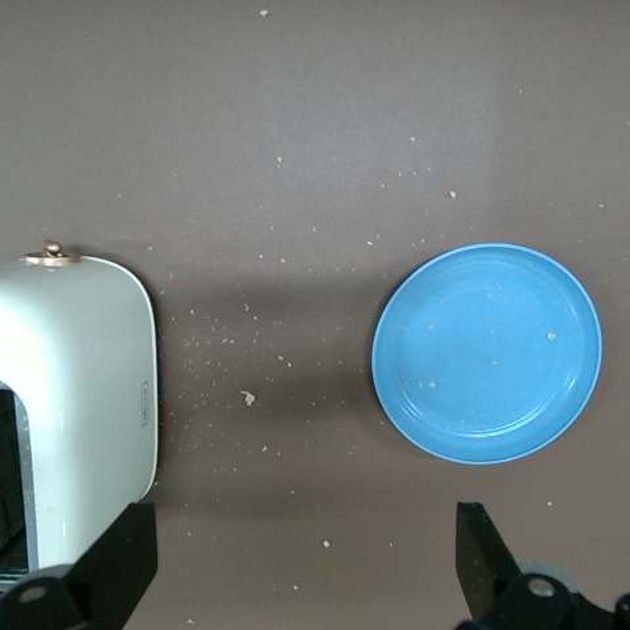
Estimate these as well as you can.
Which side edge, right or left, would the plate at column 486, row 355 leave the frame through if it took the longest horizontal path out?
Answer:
left
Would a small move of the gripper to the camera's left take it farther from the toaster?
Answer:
no
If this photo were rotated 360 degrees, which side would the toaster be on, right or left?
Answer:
left
